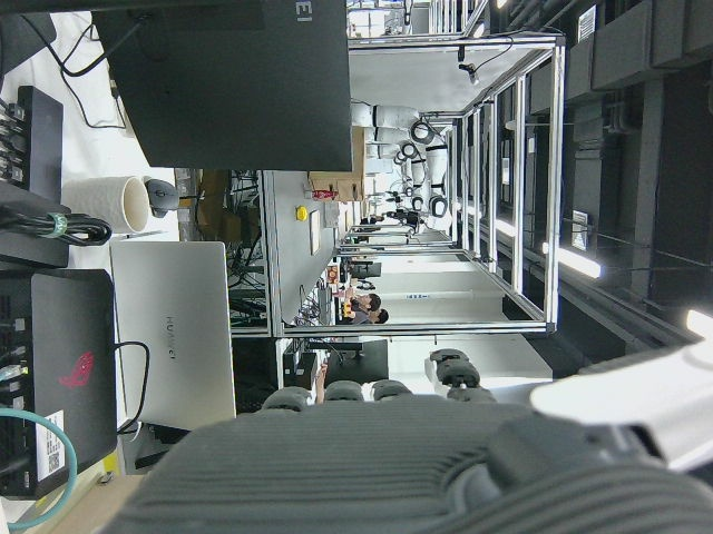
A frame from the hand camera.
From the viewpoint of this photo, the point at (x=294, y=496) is 75 millimetres away.
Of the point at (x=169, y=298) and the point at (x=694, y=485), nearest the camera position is the point at (x=694, y=485).
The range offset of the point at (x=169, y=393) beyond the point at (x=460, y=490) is 811 millimetres.
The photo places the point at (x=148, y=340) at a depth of 862 millimetres.
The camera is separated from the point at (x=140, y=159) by 895 millimetres.
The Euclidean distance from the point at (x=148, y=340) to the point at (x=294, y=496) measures 862 millimetres.
